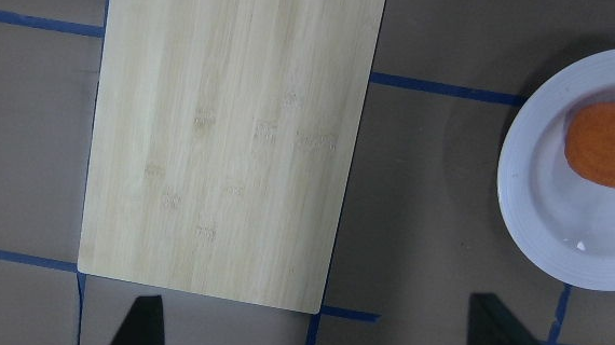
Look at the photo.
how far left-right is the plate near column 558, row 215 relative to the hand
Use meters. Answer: right: 0.254
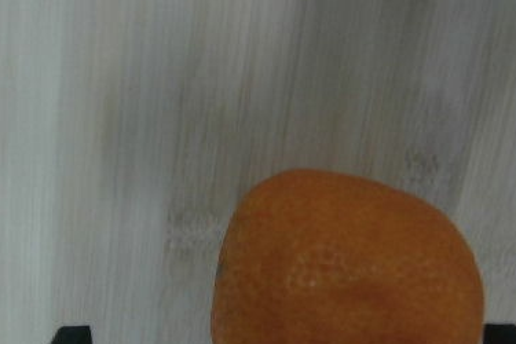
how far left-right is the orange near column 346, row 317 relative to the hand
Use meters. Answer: right: 0.015
